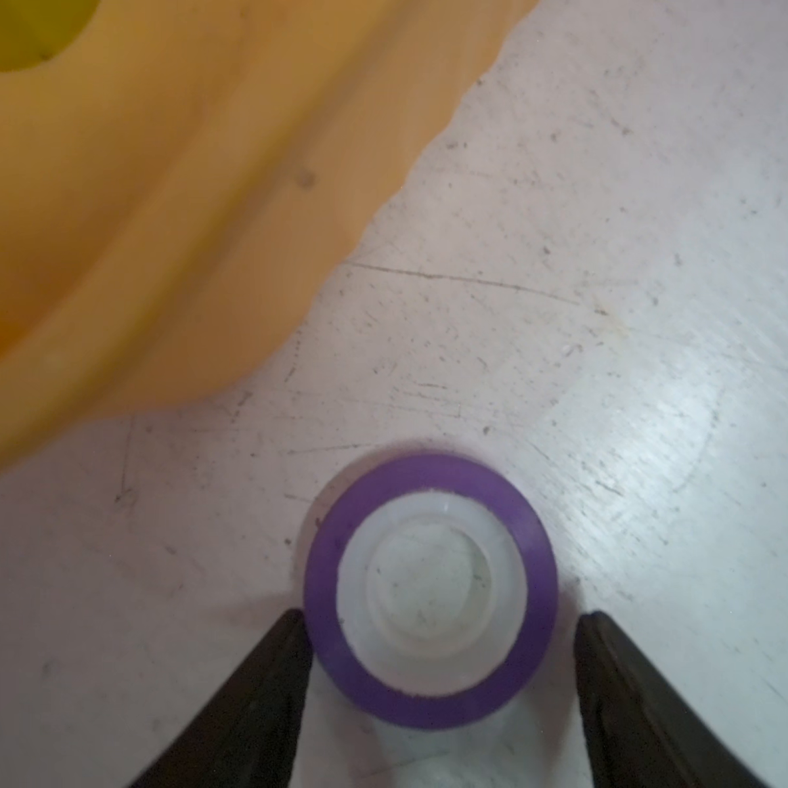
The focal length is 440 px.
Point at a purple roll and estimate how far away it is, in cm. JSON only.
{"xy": [410, 474], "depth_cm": 9.6}
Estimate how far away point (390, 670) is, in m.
0.10
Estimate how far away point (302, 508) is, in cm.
9.8
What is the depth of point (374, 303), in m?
0.10
